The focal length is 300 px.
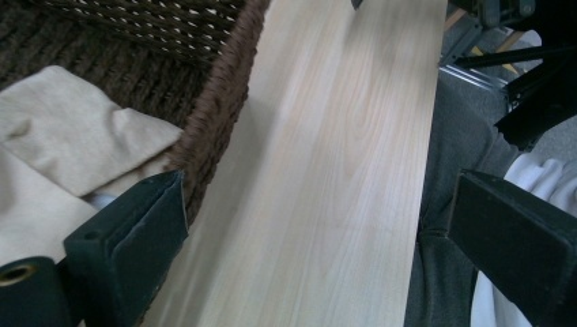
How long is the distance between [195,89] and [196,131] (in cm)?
13.8

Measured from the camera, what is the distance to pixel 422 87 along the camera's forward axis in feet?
1.003

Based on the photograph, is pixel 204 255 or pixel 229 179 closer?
pixel 204 255

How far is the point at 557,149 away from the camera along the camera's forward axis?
1.217 meters

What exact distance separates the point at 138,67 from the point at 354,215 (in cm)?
20.8

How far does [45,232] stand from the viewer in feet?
0.512

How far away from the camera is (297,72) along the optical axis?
0.896 ft

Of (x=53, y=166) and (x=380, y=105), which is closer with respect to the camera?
(x=53, y=166)

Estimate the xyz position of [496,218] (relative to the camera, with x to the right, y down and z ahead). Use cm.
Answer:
(5.2, 1.4, 7.3)

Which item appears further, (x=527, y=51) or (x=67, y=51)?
(x=527, y=51)

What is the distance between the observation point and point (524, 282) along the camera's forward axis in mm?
66

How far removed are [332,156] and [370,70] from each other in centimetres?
10.7

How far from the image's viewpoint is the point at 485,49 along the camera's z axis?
4.258 ft

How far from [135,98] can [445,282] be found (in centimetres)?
34.6

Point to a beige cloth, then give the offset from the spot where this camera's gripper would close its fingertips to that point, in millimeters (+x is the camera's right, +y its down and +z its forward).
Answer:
(83, 136), offset (-135, -24, 66)

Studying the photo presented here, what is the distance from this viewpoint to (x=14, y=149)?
0.173 metres

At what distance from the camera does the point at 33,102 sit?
0.597 ft

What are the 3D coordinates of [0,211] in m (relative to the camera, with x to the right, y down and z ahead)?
(-0.150, 0.025, 0.153)
